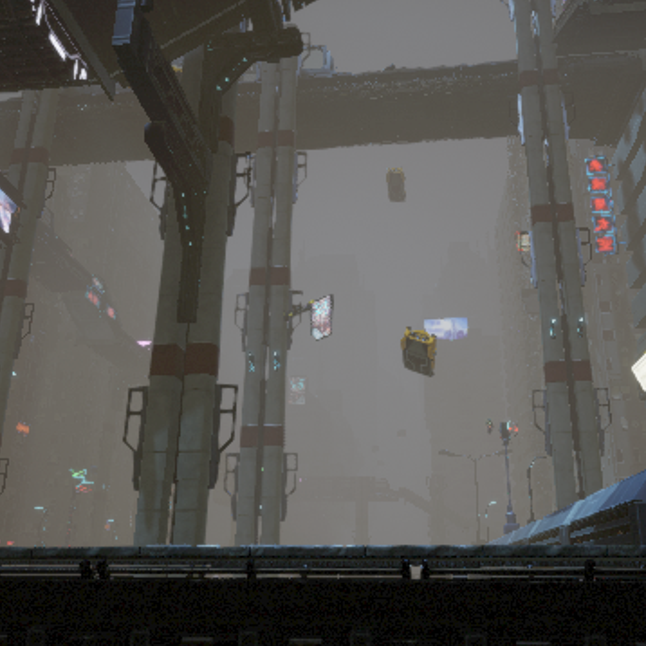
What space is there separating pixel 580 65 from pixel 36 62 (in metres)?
30.2

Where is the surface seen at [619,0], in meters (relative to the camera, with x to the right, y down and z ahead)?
(14.25, -14.92, 29.55)

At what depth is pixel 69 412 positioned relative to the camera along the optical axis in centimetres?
8039

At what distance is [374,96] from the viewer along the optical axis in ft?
129

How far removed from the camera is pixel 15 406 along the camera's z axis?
67.6 m

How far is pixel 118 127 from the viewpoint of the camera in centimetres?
4297

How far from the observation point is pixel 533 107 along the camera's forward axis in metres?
34.8

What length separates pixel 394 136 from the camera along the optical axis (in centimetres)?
4245

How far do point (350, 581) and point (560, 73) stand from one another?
38813 mm

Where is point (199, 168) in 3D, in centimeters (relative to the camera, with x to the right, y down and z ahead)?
(-402, -489, 2073)

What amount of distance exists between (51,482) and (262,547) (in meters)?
81.1

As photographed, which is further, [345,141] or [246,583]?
[345,141]

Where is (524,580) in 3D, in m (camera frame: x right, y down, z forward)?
(2.36, 3.02, 6.21)

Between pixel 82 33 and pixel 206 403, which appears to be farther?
pixel 82 33

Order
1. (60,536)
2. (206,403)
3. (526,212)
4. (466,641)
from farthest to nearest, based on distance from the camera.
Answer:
(526,212), (60,536), (206,403), (466,641)

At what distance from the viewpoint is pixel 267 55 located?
2347 cm

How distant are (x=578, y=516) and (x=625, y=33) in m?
29.8

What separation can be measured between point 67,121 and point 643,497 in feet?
140

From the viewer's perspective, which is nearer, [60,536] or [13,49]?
[13,49]

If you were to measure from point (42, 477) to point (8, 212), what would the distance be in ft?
175

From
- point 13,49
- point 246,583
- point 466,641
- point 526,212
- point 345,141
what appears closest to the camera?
point 466,641

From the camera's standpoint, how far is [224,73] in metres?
23.3

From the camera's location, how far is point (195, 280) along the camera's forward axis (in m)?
20.2
